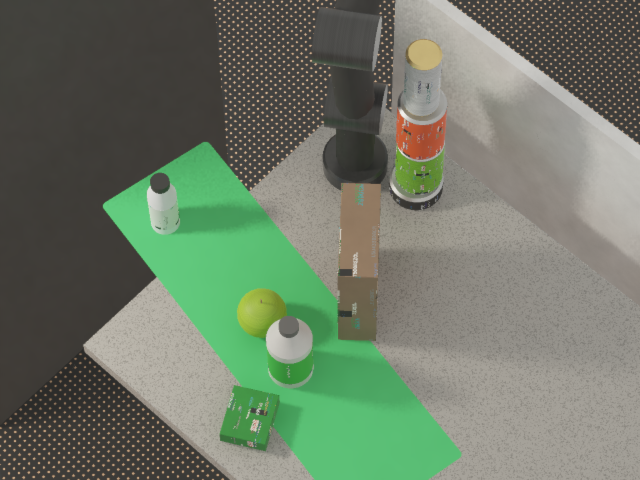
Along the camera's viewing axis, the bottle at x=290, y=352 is 11.0 ft out.
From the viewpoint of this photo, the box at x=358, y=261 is 10.9 ft away.
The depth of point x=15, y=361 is 13.8 ft.
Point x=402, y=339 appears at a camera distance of 11.4 ft.
